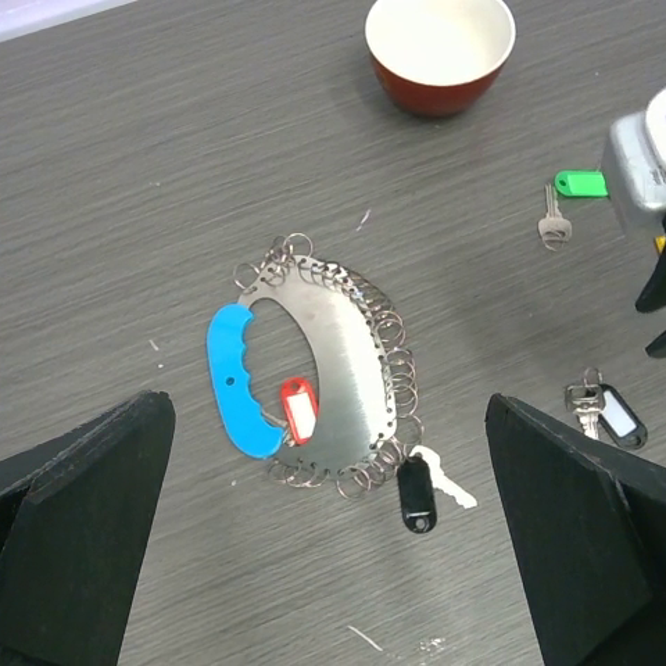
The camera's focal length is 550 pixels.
In the camera's frame, moving the green-tagged key near (572, 183) to where the black-tagged key near (415, 479) is takes 13.4cm to the left, 21.3cm down and 7.5cm back.
Horizontally in the image, the green-tagged key near (572, 183) is, relative to the red-tagged key near (299, 396), to the right.
Considering only the image's vertical axis, the way the red-tagged key near (299, 396) lies from the green-tagged key near (572, 183) is down.
